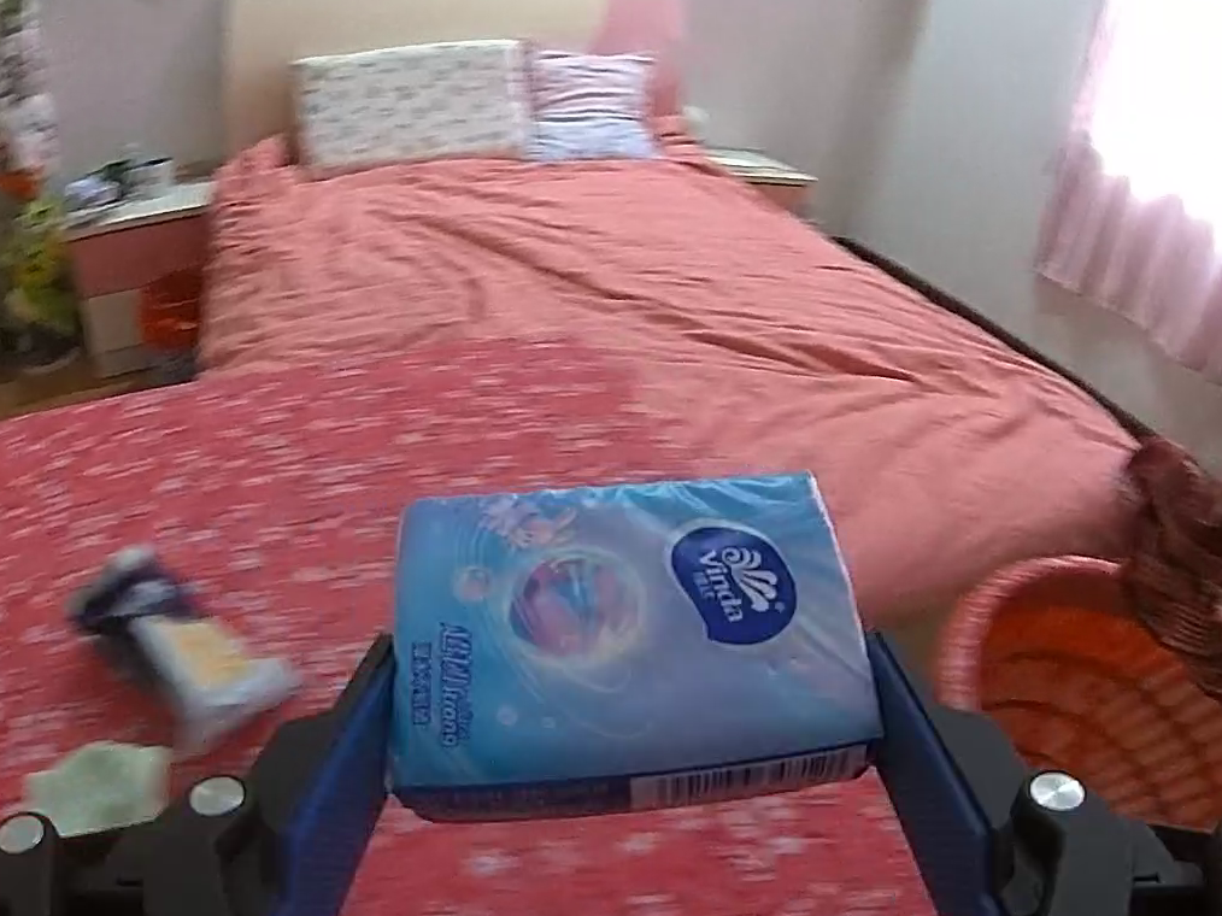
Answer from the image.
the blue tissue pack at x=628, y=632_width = 6.9cm.
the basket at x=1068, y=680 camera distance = 43.9cm.
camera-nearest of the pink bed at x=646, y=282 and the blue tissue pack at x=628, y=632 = The blue tissue pack.
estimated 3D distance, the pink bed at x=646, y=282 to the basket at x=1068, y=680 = 105.6cm.
